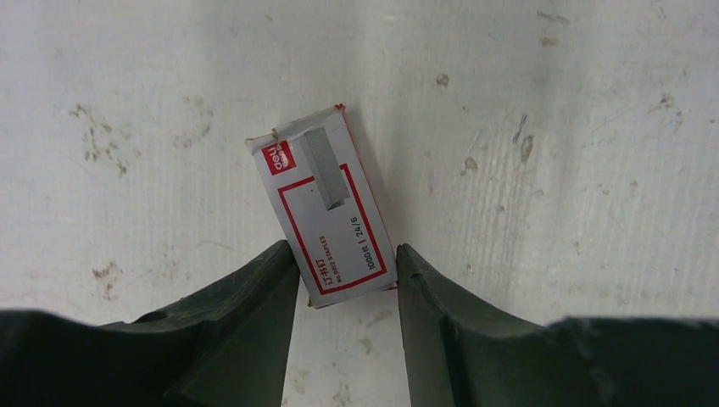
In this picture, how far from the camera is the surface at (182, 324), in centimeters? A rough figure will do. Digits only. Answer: 7
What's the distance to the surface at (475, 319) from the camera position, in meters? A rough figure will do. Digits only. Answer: 0.07
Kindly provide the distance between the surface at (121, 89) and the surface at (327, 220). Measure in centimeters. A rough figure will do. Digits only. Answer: 12
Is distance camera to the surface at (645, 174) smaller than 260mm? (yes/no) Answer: yes
